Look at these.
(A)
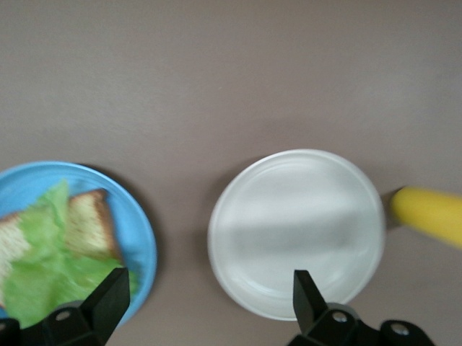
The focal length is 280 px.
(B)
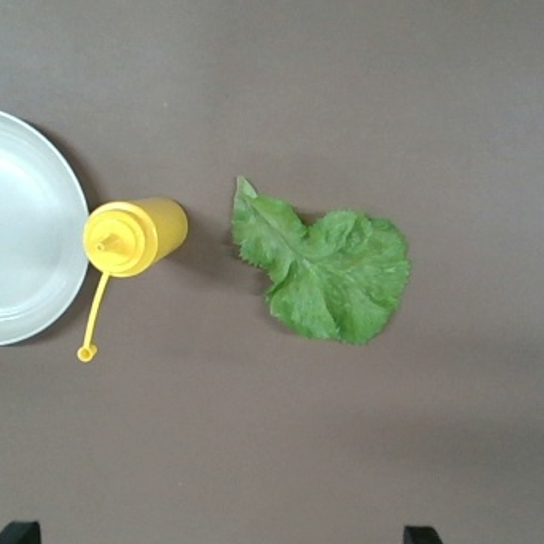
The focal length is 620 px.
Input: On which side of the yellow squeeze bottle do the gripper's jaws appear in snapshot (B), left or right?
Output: Right.
